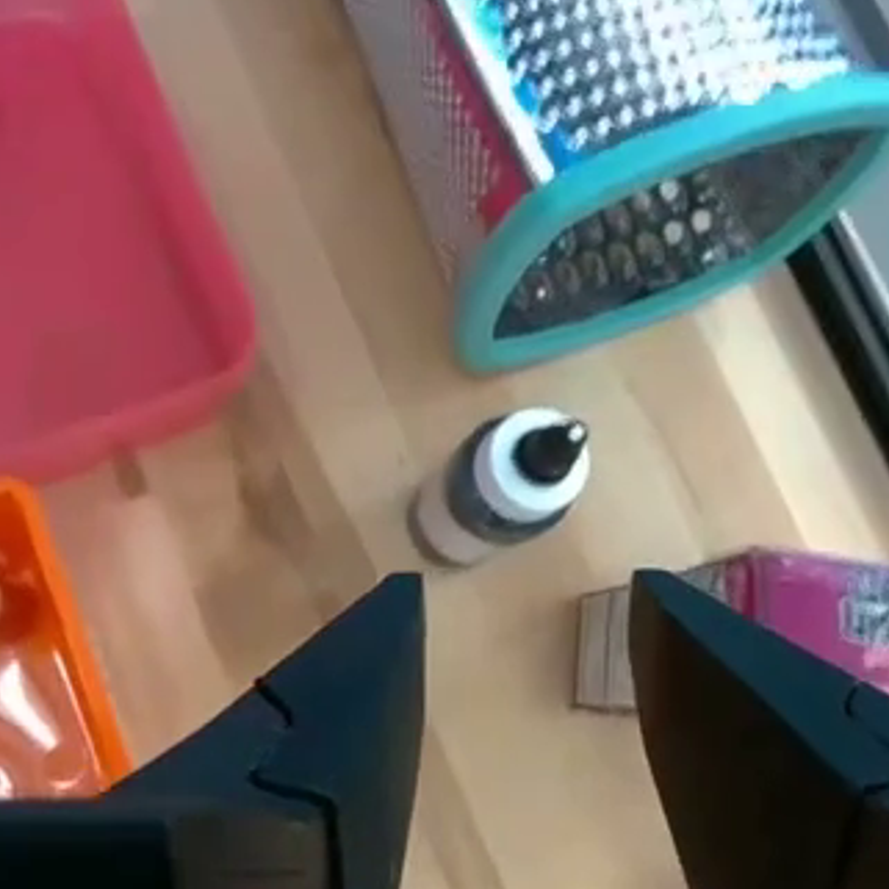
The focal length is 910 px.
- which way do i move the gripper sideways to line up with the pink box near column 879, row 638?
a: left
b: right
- b
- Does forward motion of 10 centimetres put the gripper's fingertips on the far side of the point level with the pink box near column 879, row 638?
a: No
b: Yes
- b
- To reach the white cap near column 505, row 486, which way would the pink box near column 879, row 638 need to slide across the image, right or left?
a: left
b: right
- a
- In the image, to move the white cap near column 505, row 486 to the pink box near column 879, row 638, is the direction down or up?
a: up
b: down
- b
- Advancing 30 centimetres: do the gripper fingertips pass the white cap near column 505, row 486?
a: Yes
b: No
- a
